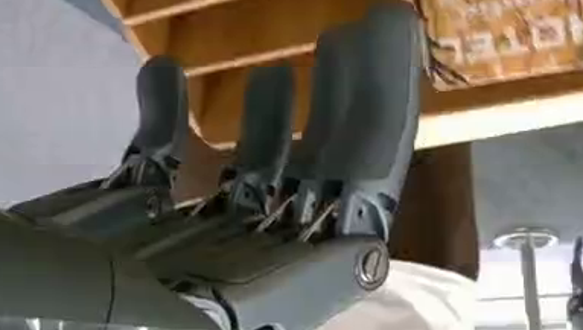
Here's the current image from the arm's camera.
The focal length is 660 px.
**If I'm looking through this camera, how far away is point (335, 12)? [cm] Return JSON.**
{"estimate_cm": 22.2}

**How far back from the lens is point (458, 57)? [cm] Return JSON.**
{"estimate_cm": 19.5}

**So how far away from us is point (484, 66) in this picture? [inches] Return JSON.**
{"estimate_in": 7.6}

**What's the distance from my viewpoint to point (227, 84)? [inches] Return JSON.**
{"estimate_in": 10.2}

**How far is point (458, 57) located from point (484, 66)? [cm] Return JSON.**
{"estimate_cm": 0.8}

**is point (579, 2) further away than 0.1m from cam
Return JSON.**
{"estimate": true}

